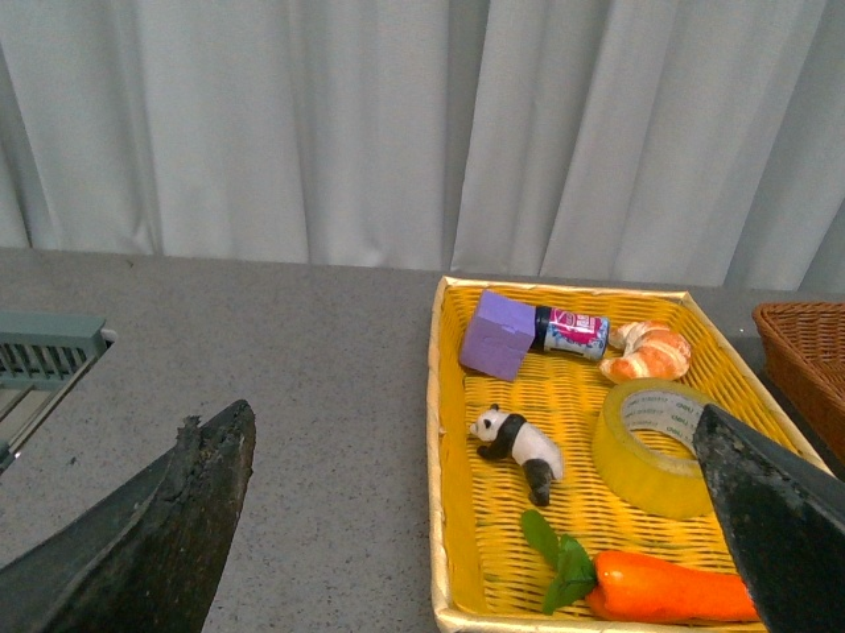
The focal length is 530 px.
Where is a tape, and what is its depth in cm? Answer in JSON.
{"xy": [664, 484], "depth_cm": 39.1}
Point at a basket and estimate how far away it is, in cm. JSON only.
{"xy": [491, 580], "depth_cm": 35.1}
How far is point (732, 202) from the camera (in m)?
0.683
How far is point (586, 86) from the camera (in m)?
0.603
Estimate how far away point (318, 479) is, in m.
0.429
